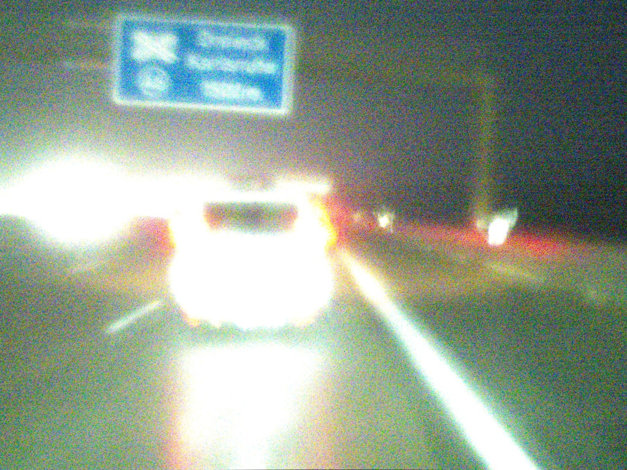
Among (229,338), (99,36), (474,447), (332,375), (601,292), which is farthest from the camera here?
(99,36)

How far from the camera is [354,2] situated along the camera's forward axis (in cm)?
4579

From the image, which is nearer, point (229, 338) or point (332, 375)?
point (332, 375)

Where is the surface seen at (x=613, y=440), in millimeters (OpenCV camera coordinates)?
(2067, 1406, 9253)

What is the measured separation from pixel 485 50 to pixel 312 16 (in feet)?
20.0

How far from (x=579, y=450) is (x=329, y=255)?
6.27 metres

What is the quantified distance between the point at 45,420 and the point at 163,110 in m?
36.8

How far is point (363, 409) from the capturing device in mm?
10376

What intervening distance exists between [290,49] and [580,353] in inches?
1249

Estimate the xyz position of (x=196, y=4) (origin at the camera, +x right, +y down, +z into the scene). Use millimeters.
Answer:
(-3979, -7800, 45778)

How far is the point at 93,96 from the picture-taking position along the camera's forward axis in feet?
150

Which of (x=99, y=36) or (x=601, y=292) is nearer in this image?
(x=601, y=292)

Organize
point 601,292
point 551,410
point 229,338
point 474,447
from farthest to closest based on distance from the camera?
point 601,292
point 229,338
point 551,410
point 474,447

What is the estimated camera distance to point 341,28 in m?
45.8

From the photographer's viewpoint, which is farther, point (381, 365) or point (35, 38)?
point (35, 38)

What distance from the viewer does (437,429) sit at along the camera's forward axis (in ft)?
32.0

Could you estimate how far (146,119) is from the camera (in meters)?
46.0

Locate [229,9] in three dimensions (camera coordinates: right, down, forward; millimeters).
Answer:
(-2857, -7652, 45796)

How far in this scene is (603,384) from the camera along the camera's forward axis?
40.0ft

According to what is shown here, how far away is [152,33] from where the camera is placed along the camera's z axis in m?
45.9

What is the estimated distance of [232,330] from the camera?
14624 millimetres

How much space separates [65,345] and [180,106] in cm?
3184

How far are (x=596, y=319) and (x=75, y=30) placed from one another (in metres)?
29.4
